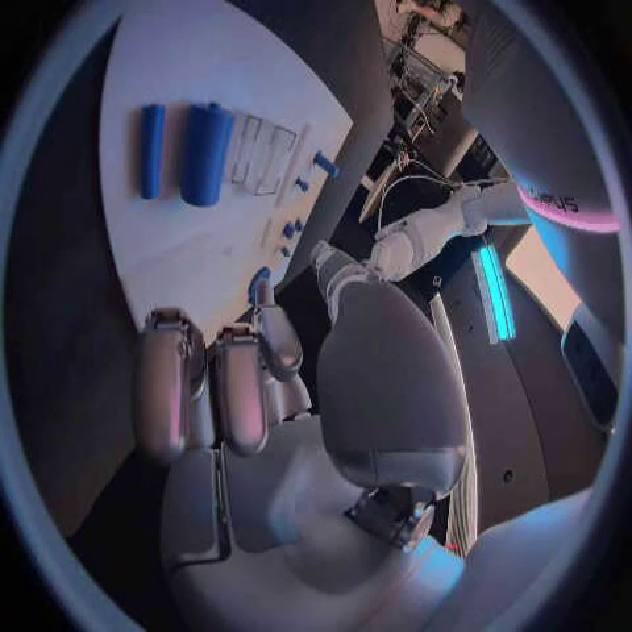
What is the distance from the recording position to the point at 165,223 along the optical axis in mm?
113

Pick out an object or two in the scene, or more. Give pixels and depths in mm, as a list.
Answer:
- bars (204, 154): 88 mm

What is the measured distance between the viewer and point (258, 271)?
0.35 m

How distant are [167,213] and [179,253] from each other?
0.04m

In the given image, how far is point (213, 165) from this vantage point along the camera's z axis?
0.315 feet

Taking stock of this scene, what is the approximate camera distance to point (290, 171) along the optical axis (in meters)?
0.23

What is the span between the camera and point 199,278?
200 millimetres

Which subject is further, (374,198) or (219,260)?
(374,198)

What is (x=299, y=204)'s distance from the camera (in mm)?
321

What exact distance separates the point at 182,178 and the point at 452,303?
300.3cm

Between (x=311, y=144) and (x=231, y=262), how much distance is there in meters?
0.19

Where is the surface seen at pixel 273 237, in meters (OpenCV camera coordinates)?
(-0.071, -0.115, 0.315)

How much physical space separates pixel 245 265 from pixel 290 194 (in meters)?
0.12

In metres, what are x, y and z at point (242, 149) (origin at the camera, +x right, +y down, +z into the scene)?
(-0.064, -0.124, 0.131)

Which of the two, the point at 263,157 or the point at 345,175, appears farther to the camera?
the point at 345,175

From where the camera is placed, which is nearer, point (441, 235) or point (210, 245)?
point (210, 245)

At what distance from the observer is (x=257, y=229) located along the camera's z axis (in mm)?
256

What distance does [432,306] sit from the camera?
101.17 inches
